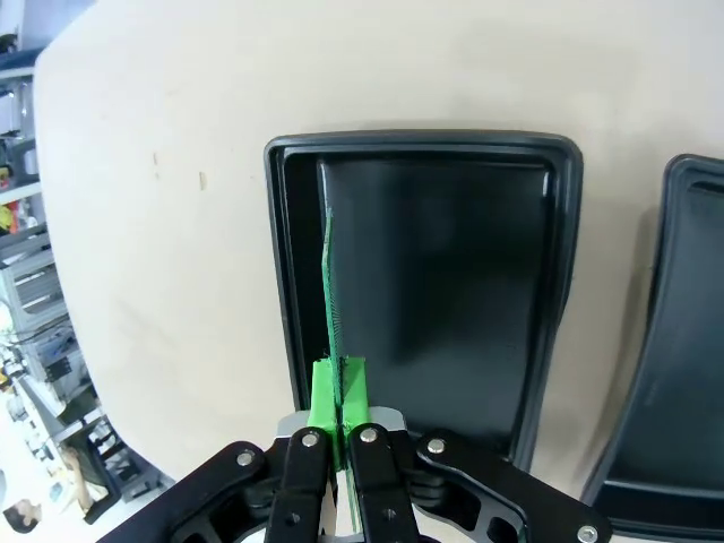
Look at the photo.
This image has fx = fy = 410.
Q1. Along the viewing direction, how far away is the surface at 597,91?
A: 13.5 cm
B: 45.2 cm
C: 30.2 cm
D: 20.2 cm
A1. A

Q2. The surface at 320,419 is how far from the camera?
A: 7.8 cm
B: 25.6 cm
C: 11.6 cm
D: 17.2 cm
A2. C

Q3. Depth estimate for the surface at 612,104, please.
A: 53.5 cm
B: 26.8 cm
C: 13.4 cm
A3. C

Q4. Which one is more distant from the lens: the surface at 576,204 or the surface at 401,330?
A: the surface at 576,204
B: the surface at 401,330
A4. B

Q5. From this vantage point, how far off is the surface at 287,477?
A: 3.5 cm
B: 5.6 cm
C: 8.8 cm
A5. C

